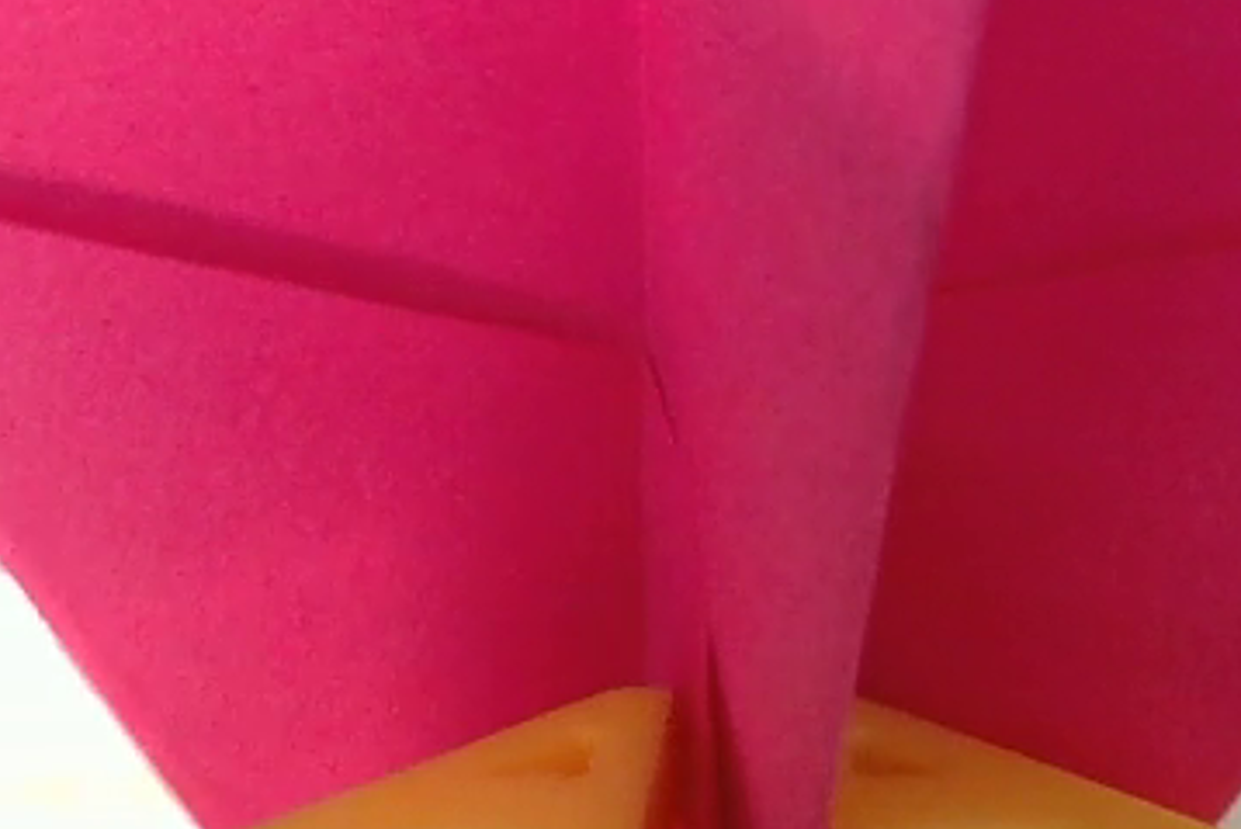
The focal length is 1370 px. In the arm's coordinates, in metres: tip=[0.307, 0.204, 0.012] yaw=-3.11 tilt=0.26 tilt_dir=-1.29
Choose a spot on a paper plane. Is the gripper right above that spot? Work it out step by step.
Paper plane: pixel (719, 84)
Going straight down, the gripper lands at: (728, 752)
Error right in the picture: about 0.000 m
Error up in the picture: about 0.046 m
Picture right, in the arm's axes = (cos(yaw), sin(yaw)) = (cos(-3.11), sin(-3.11)) = (-1.000, -0.032)
Picture up, in the arm's axes = (-sin(yaw), cos(yaw)) = (0.032, -1.000)
Move = error right * picture right + error up * picture up = 0.000 * (-1.000, -0.032) + 0.046 * (0.032, -1.000) = (0.001, -0.046) m
Target = tip + move = (0.307, 0.204) + (0.001, -0.046) = (0.308, 0.158) m
Distance to move = sqrt(0.001^2 + (-0.046)^2) = 0.046 m
Lined up (within 0.02 m)? 0.046 >= 0.02, so no
